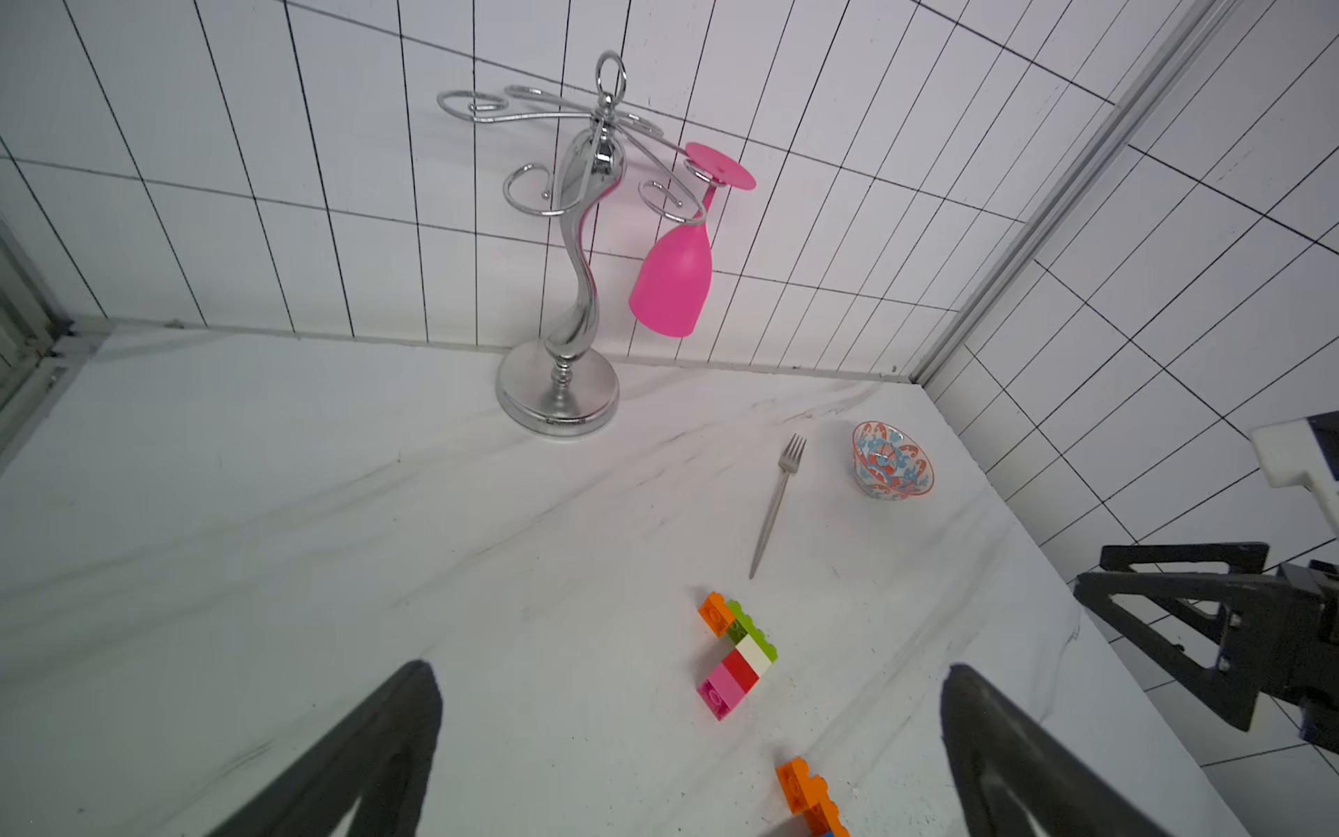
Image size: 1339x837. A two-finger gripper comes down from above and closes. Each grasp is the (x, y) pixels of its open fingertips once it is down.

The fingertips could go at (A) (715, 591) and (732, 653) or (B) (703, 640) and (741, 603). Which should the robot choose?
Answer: B

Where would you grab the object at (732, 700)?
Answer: [[716, 649], [755, 700]]

